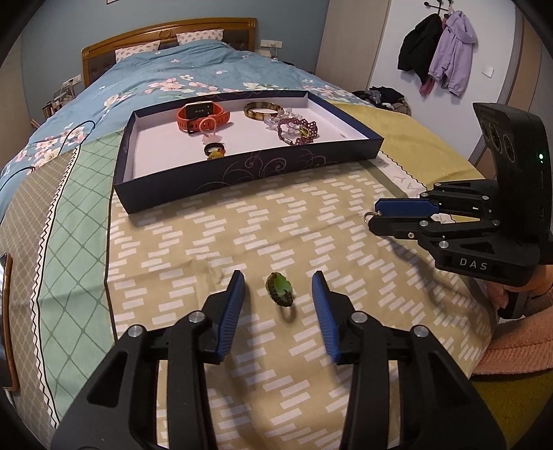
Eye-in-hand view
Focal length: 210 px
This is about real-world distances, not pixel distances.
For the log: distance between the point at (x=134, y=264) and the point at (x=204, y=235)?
It's about 5.7 cm.
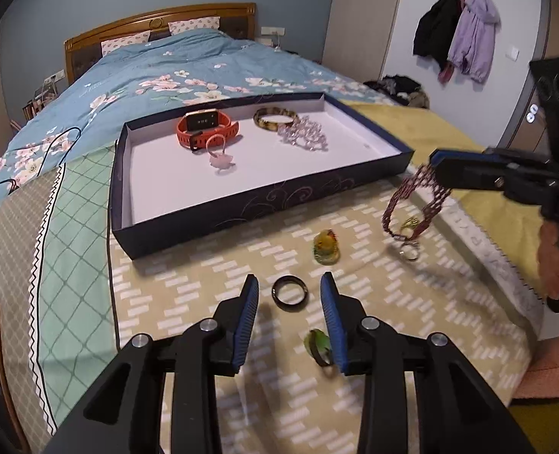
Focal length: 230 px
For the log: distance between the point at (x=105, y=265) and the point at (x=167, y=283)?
It's about 5.7 cm.
